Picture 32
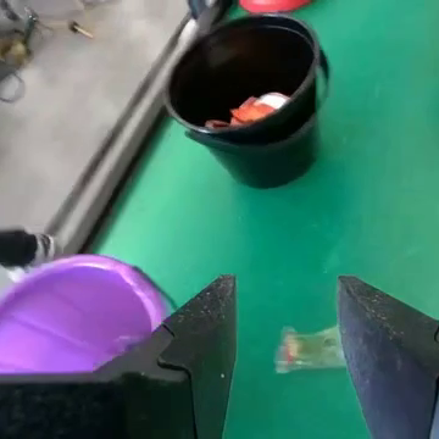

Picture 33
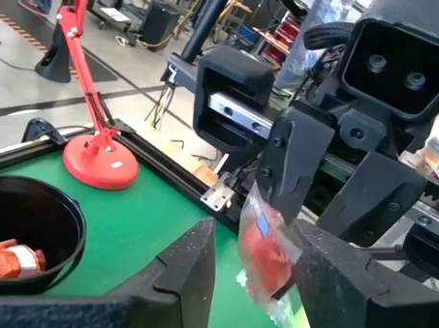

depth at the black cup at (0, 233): 15.8 inches
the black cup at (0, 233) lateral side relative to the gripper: Left
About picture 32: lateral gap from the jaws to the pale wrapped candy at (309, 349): Right: 1.4 inches
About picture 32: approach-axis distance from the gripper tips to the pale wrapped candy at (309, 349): 7.0 inches
